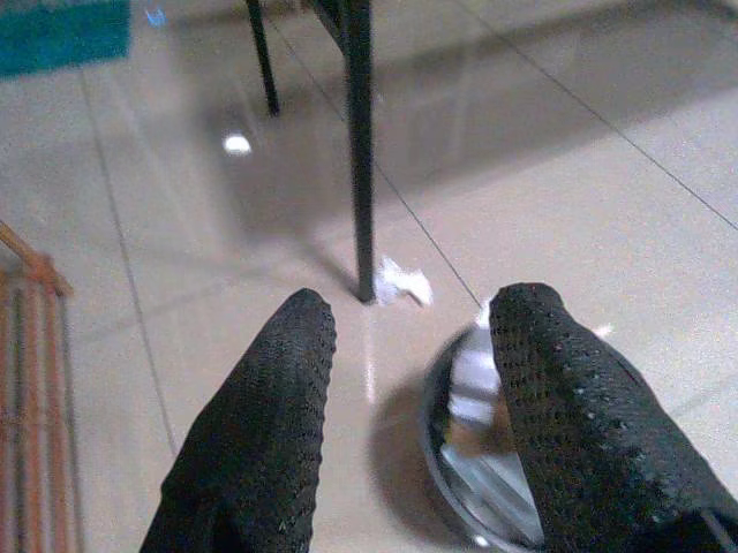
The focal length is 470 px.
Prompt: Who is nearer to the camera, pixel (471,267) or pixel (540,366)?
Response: pixel (540,366)

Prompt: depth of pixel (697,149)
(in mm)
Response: 998 millimeters

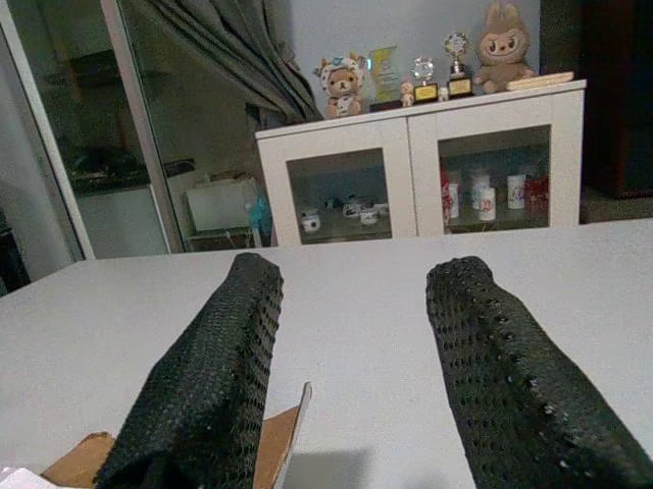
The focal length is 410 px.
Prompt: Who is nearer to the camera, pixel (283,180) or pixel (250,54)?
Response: pixel (283,180)

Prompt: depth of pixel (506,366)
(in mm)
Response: 64 millimeters

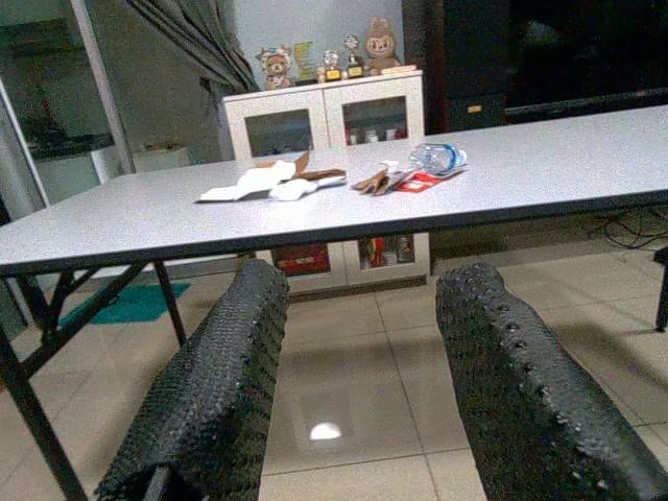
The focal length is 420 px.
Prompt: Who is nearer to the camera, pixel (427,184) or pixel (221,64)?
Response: pixel (427,184)

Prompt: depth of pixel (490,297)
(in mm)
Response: 80 millimeters

